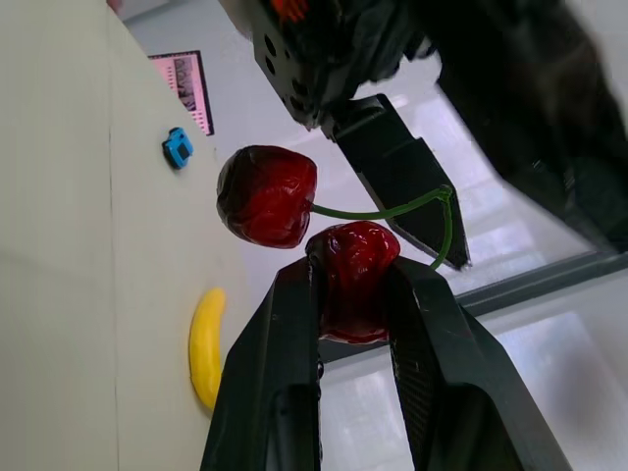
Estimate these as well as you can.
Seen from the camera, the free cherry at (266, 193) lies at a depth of 11 centimeters.
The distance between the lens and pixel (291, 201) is 11 centimeters.
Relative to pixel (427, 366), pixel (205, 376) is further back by 36 centimeters.
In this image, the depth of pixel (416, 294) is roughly 7 centimeters.
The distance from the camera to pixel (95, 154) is 39 centimeters.
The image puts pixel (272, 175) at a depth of 11 centimeters.
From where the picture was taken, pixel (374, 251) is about 9 centimeters away.
